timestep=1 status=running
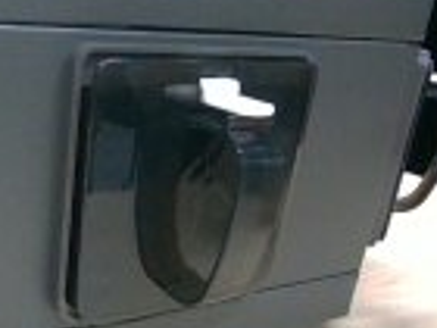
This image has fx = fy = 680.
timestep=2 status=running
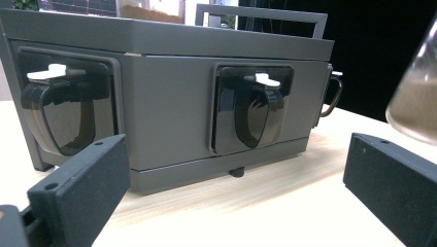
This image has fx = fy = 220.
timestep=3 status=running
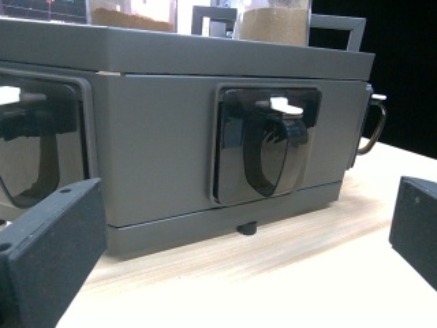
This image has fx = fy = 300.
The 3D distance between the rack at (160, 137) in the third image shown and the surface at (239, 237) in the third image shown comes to 111 millimeters.
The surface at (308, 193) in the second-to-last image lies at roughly 226 millimeters from the camera.
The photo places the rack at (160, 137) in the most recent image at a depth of 173 millimeters.
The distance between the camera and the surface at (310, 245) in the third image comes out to 237 millimeters.
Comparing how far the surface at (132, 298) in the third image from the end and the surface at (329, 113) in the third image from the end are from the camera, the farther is the surface at (329, 113) in the third image from the end.
